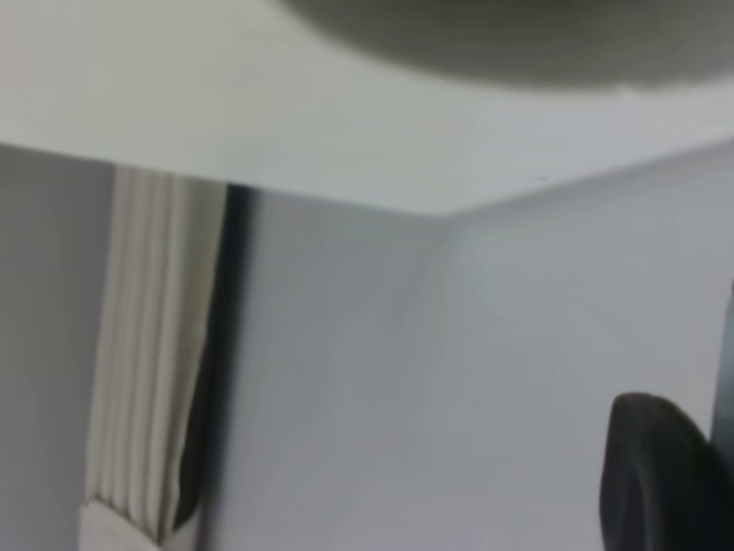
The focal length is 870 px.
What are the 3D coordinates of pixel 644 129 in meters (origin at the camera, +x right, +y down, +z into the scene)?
(0.139, -0.073, 0.438)

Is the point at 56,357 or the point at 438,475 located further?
the point at 56,357

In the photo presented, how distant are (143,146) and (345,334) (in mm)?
361

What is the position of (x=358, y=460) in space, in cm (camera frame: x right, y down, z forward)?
(-0.8, 16.3, 77.4)

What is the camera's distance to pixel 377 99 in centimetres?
40.8

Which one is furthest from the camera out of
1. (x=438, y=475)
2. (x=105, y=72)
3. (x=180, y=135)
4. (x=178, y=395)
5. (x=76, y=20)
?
(x=178, y=395)

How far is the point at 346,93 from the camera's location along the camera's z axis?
403mm

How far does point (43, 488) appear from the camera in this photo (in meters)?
1.409

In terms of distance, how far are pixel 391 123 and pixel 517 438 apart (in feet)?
0.777

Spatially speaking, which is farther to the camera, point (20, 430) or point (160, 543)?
point (20, 430)

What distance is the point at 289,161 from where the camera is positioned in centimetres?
52.8

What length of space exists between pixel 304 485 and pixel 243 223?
0.413 meters

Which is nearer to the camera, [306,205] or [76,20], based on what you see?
[76,20]

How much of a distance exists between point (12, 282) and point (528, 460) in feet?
3.500

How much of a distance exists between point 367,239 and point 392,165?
0.291 m

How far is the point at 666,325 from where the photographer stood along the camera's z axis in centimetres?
46.8

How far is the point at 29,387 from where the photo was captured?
1.399 m

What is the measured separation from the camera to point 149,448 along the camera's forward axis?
1.133m

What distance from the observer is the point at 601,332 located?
20.03 inches

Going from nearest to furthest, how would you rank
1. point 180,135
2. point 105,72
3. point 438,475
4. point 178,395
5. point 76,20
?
point 76,20 < point 105,72 < point 180,135 < point 438,475 < point 178,395

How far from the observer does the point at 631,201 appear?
50.2cm

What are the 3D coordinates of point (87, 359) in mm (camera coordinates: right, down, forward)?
(-453, 137, 1438)

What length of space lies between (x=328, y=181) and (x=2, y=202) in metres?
0.981
